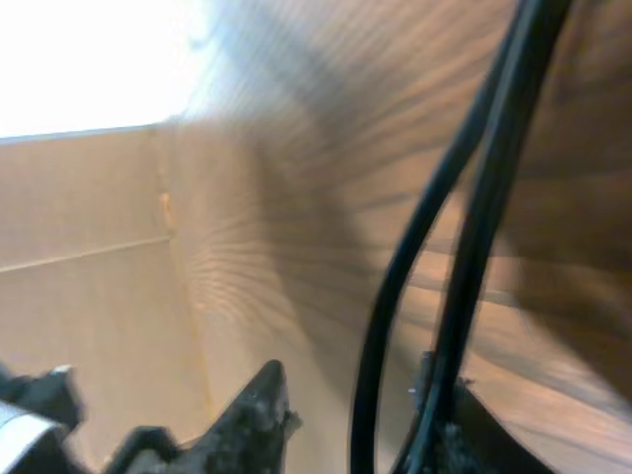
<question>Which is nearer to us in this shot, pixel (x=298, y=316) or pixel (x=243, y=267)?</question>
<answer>pixel (x=298, y=316)</answer>
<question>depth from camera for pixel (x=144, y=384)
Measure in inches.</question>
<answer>32.3</answer>
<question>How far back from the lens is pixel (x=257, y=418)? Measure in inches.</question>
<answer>2.7</answer>
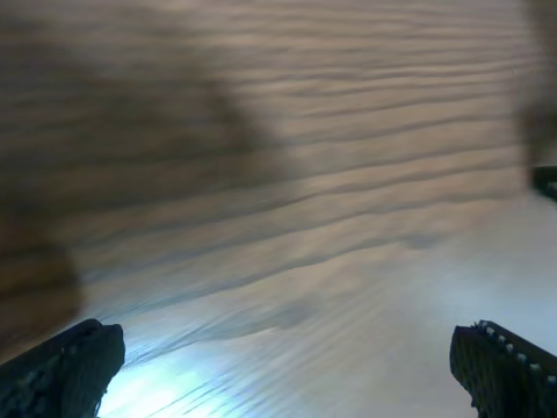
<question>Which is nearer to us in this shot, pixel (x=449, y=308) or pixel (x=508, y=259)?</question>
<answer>pixel (x=449, y=308)</answer>
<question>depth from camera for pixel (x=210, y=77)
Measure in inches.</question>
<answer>5.1</answer>
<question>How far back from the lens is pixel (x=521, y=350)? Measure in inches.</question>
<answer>3.0</answer>
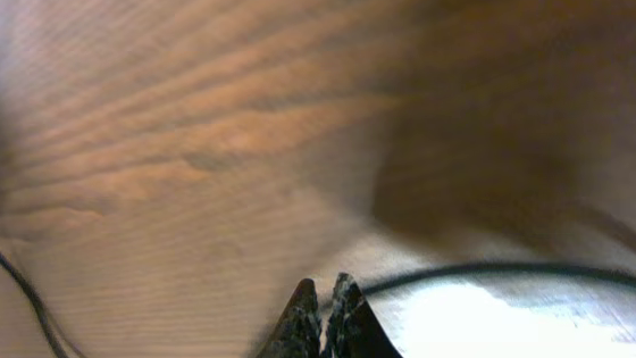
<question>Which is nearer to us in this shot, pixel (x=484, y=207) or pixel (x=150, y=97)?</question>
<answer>pixel (x=484, y=207)</answer>
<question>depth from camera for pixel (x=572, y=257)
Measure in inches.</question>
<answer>4.0</answer>
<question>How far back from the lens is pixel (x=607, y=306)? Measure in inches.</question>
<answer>3.9</answer>
